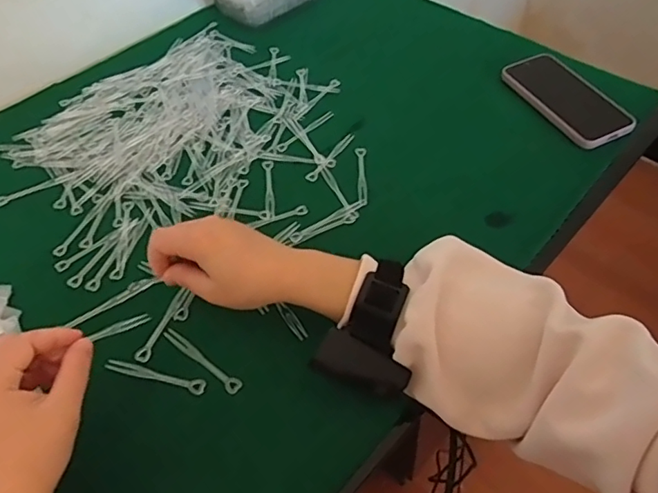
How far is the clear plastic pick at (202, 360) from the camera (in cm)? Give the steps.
Edges: (167, 328), (238, 391)
Real size across the line of sight ≈ 7.9 cm
Size in the image = √((238 − 167)² + (391 − 328)²) = 95 px
Focal length ≈ 560 px
Distance = focal length × real size / size in the image = 560 × 7.9 / 95 = 46.6 cm
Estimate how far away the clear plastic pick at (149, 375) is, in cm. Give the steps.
Edges: (104, 365), (205, 388)
Real size across the line of sight ≈ 8.4 cm
Size in the image = √((205 − 104)² + (388 − 365)²) = 104 px
Distance = focal length × real size / size in the image = 560 × 8.4 / 104 = 45.2 cm
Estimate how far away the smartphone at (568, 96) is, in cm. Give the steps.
Edges: (517, 61), (617, 139)
Real size across the line of sight ≈ 15.1 cm
Size in the image = √((617 − 517)² + (139 − 61)²) = 127 px
Distance = focal length × real size / size in the image = 560 × 15.1 / 127 = 66.6 cm
